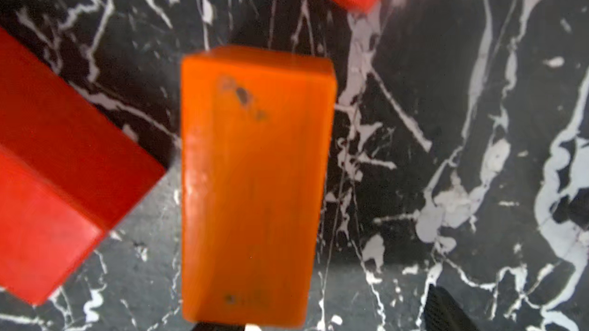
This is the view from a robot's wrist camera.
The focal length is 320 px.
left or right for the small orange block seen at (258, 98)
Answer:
left
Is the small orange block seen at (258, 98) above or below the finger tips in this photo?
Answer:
above
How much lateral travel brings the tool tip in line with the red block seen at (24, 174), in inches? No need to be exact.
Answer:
left: 3
